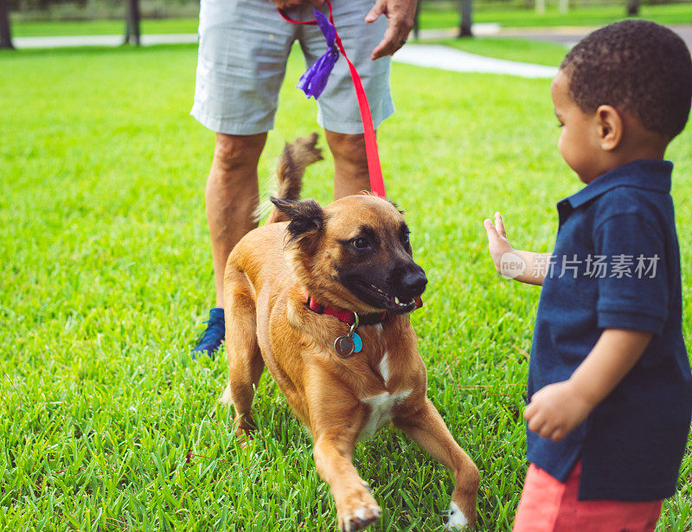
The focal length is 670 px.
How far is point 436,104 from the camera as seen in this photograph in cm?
1159

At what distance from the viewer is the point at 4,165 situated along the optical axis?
7688mm

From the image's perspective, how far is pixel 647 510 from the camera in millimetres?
1707

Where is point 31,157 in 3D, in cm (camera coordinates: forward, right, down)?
(826, -389, -135)

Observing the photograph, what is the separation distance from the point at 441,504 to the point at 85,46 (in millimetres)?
30398

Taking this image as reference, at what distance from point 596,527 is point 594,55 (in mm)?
1141

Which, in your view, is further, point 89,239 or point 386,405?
point 89,239

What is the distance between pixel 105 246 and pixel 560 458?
14.0 feet

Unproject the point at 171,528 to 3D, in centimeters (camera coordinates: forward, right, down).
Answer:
(229, -60, 90)

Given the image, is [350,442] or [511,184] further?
[511,184]

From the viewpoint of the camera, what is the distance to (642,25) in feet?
4.95

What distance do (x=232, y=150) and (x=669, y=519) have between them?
100 inches

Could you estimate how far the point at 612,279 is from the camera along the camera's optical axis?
1.47m

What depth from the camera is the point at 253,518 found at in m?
2.28

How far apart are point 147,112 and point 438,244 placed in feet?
26.9

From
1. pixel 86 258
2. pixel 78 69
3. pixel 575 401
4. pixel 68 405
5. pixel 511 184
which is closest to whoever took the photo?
pixel 575 401

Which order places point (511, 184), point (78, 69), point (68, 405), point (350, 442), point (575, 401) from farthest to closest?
point (78, 69), point (511, 184), point (68, 405), point (350, 442), point (575, 401)

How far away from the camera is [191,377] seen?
3.23 metres

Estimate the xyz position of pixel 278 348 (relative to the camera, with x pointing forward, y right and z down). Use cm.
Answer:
(256, -26, 31)

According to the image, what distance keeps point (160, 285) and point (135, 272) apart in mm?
416

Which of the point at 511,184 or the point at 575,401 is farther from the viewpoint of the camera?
the point at 511,184

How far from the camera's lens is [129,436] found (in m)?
2.76

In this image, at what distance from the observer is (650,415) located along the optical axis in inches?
63.4
